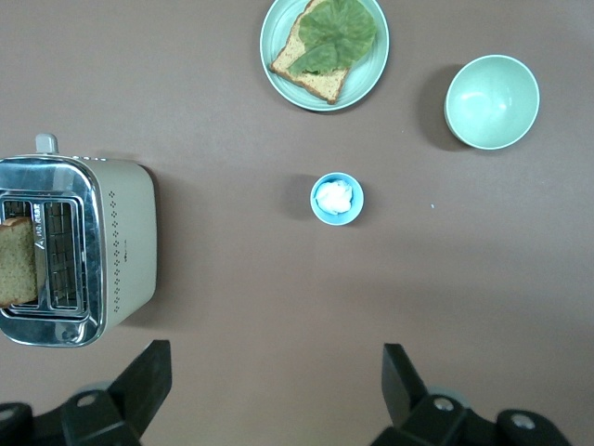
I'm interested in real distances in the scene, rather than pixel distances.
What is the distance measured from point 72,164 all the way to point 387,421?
663mm

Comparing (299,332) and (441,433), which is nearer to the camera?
(441,433)

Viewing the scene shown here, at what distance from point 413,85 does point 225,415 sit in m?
0.678

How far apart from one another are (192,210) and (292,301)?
0.238 meters

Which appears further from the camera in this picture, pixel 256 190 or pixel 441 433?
pixel 256 190

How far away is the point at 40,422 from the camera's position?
0.342ft

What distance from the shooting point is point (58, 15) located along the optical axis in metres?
0.589

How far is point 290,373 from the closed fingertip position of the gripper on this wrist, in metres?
0.537

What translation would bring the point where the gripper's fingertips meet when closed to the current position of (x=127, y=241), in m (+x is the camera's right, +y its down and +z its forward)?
(-0.239, -0.042, 0.354)

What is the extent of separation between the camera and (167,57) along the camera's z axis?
59.2cm

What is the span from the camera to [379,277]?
628mm

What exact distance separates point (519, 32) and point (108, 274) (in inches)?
27.97

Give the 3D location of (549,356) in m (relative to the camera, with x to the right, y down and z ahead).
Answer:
(0.444, 0.230, 0.633)

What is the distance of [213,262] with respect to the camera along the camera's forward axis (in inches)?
25.09

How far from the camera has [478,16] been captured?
563 mm

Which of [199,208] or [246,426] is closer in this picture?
[199,208]

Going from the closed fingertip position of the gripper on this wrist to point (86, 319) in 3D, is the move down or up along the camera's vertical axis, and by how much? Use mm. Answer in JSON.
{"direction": "down", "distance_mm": 60}

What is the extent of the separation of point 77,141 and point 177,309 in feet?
1.120

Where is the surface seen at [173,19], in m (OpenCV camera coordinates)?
(-0.207, -0.338, 0.583)

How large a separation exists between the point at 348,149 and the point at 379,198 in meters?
0.098

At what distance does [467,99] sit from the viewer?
22.40 inches

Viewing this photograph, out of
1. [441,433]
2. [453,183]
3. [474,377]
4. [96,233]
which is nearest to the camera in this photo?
[441,433]

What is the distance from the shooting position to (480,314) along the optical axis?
0.629 meters

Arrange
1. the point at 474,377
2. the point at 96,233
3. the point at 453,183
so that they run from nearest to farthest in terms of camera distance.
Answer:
the point at 96,233 → the point at 453,183 → the point at 474,377

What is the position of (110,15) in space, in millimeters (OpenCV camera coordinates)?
(-311, -348, 586)

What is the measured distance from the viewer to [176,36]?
587 millimetres

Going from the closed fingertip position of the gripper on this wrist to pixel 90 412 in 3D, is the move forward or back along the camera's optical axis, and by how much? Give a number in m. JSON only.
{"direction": "back", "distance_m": 0.063}
